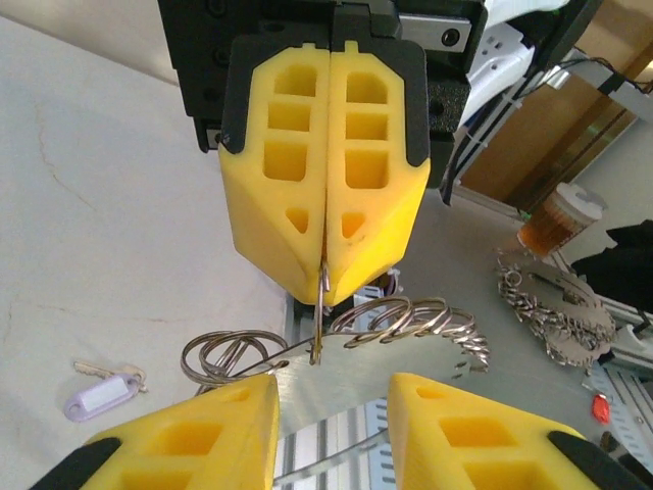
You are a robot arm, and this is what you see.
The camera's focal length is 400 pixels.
Question: How far should the hand move laterally to line up with the pale lilac tag located at (100,394)? Answer in a sentence.
Answer: The lateral offset of the pale lilac tag located at (100,394) from the gripper fingertips is 174 mm left.

